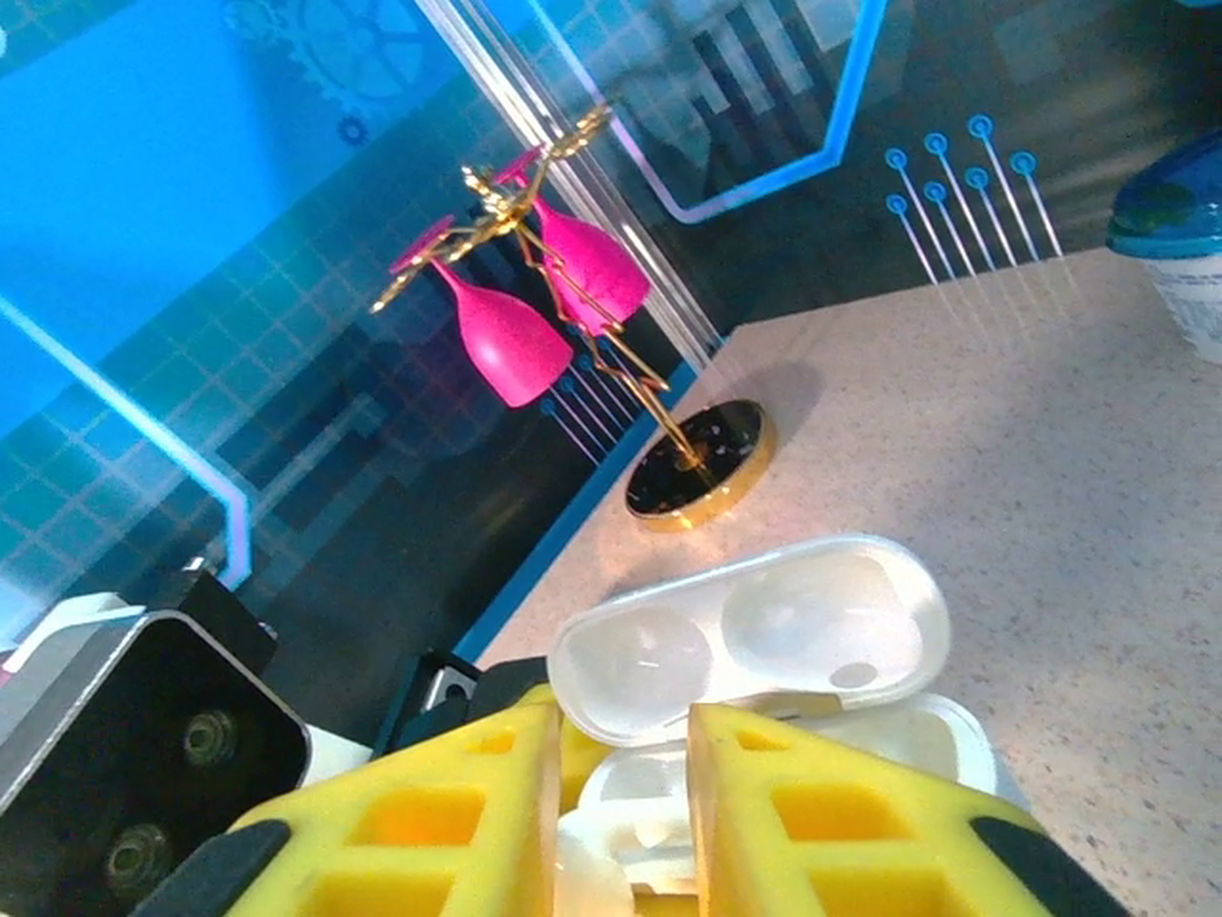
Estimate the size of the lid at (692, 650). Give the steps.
Physical span ≈ 5.8 cm
Opposite edges: (549, 678), (945, 603)
Span in the image = √((945 - 549)² + (678 - 603)²) = 403 px
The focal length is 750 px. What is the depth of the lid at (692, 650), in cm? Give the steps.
Depth = focal length · physical span / span in the image = 750 · 5.8 / 403 = 10.8 cm
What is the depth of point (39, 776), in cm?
9.0
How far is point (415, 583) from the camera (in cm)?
75.9
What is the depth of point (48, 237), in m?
0.589
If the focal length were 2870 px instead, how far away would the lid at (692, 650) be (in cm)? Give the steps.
Depth = focal length · physical span / span in the image = 2870 · 5.8 / 403 = 41.3 cm
